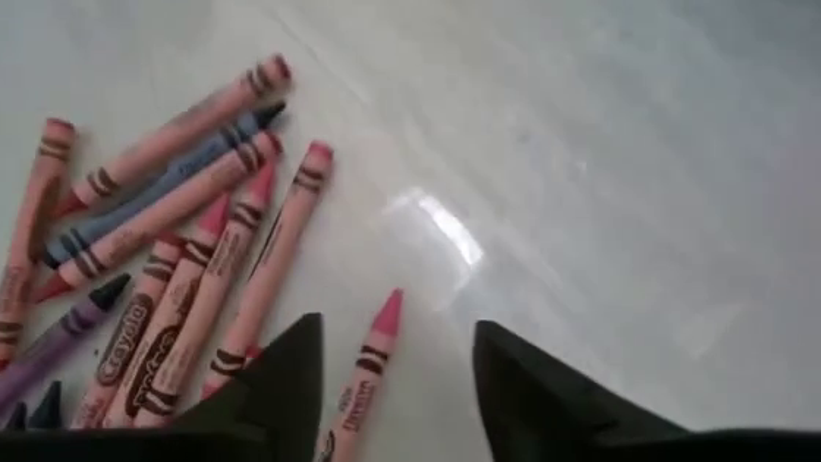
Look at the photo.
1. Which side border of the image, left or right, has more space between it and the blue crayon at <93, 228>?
Right
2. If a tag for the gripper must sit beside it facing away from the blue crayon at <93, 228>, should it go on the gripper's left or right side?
Right
